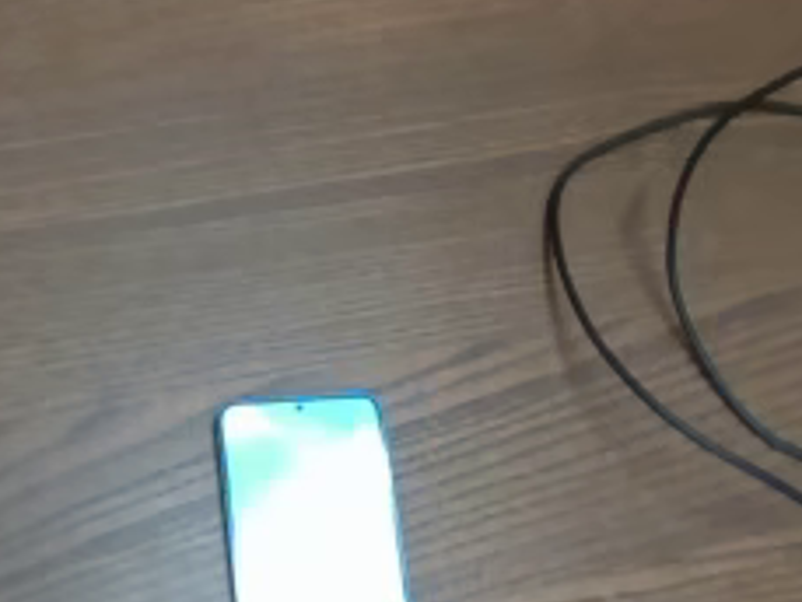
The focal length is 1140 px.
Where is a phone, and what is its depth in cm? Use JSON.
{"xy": [313, 526], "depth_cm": 50.0}
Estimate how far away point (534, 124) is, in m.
0.59
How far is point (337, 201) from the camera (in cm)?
55.9
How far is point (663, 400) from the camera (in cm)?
55.6
